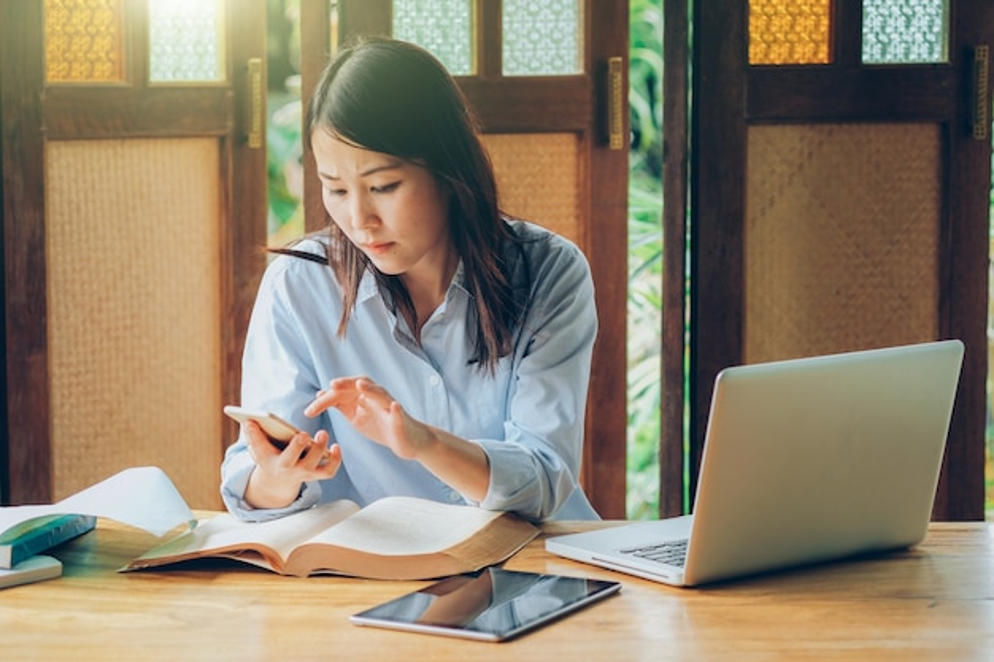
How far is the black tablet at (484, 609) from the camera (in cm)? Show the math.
Endpoints: (351, 621), (619, 584)
True span ≈ 26.1 cm
Span in pixels = √((619 − 351)² + (621 − 584)²) = 271 px
Focal length ≈ 2210 px
Distance from the camera = focal length × true span / span in pixels = 2210 × 26.1 / 271 = 212.8 cm
